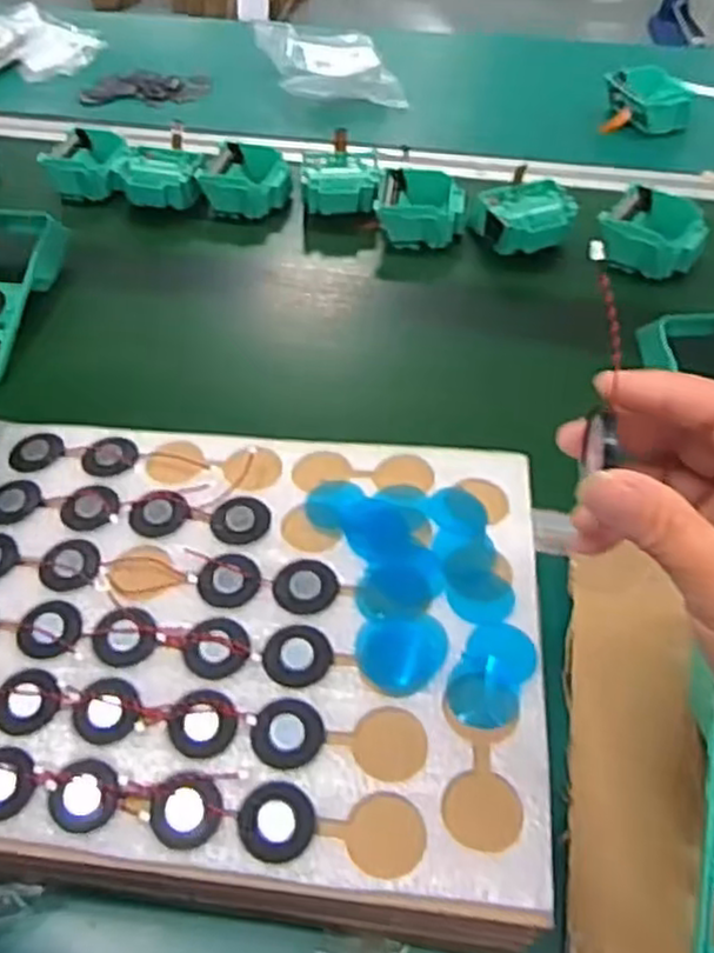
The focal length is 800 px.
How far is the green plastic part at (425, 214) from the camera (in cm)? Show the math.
Edge pixels: (374, 208), (465, 208)
True span ≈ 8.7 cm
Span in the image = 465 − 374 = 91 px
Distance from the camera = focal length × true span ÷ span in the image = 800 × 8.7 ÷ 91 = 76.5 cm
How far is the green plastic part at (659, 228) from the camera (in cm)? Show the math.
Edge pixels: (596, 233), (708, 233)
True span ≈ 9.7 cm
Span in the image = 708 − 596 = 112 px
Distance from the camera = focal length × true span ÷ span in the image = 800 × 9.7 ÷ 112 = 69.3 cm
